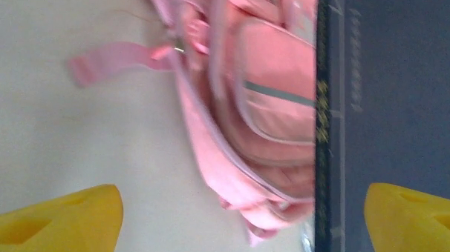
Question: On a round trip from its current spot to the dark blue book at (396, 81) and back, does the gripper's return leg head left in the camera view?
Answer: Yes.

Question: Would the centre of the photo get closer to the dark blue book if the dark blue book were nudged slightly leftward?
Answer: Yes.

